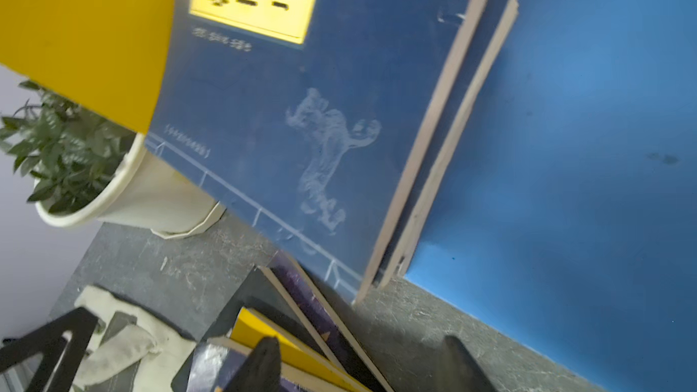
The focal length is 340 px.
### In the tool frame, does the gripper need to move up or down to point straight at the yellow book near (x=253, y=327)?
Down.

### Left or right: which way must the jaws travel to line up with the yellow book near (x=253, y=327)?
Left.

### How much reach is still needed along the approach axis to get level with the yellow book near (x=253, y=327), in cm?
14.7 centimetres.

